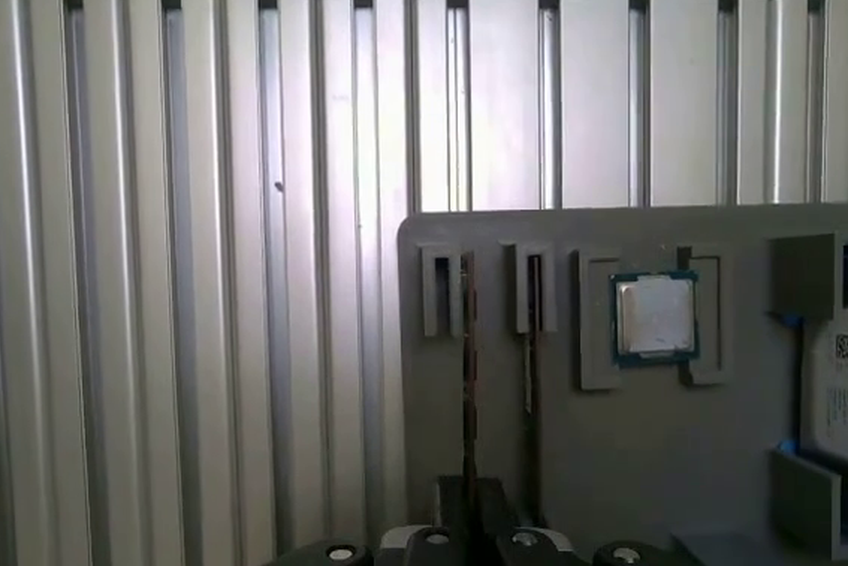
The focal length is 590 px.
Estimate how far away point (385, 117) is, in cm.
24.9
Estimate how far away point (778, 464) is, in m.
0.253
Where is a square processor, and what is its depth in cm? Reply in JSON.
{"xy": [655, 304], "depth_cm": 23.9}
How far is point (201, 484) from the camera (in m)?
0.254
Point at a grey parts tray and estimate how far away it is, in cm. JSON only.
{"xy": [652, 448], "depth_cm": 25.5}
